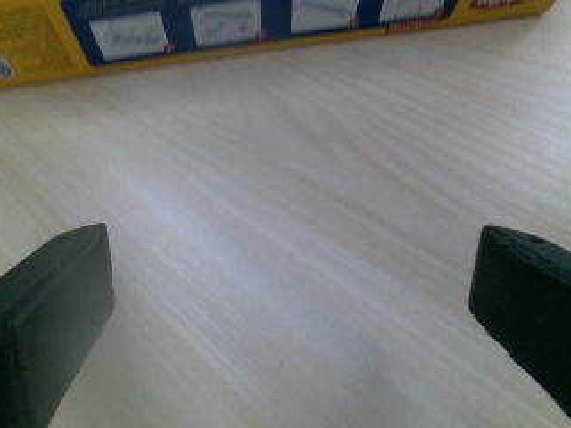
larger camera distance the point at x=309, y=106 or the point at x=277, y=321:
the point at x=309, y=106
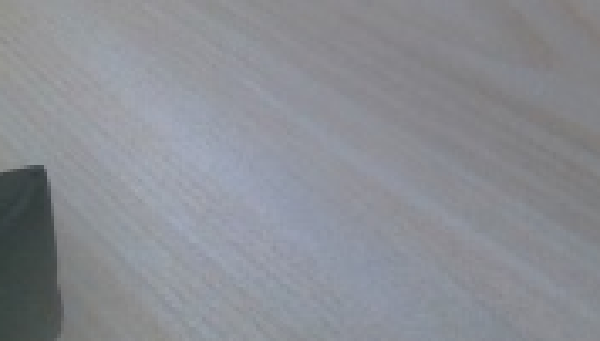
larger camera distance the point at x=160, y=295 or the point at x=257, y=79:
the point at x=257, y=79
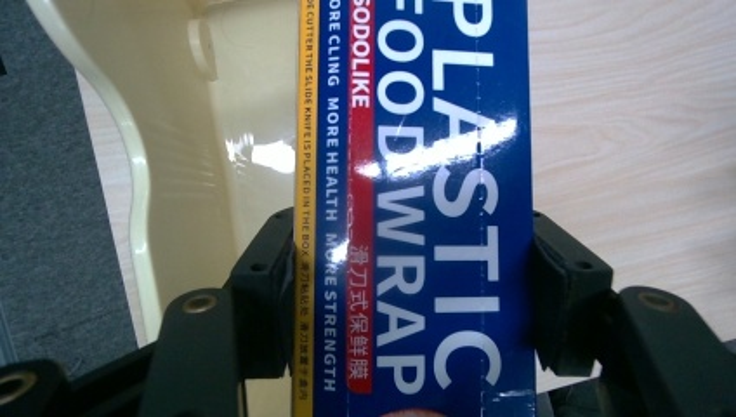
larger camera distance the point at x=26, y=277 or the point at x=214, y=23:
the point at x=26, y=277
